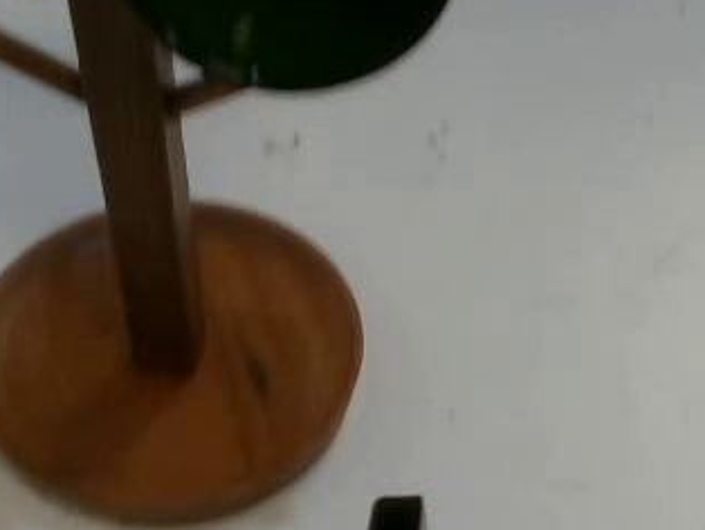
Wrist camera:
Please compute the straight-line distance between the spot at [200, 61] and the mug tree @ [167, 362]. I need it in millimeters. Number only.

180

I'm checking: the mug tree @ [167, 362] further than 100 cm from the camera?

no

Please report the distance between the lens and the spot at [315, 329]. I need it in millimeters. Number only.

543

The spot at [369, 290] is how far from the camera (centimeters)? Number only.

57

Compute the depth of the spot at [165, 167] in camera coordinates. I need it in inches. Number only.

18

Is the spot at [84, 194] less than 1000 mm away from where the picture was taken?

yes

